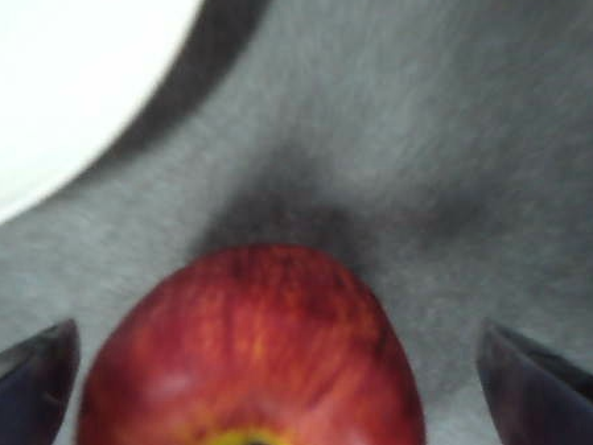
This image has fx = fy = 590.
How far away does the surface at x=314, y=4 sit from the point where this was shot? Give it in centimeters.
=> 15.9 cm
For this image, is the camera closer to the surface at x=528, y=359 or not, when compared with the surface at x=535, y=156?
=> Yes
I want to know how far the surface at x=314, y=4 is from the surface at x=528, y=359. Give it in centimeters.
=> 10.3 cm
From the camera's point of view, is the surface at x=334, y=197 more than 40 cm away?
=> No
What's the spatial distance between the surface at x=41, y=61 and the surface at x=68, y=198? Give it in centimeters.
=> 3.8 cm
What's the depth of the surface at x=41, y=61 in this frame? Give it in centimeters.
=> 16.1 cm
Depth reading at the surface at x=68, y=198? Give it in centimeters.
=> 17.0 cm
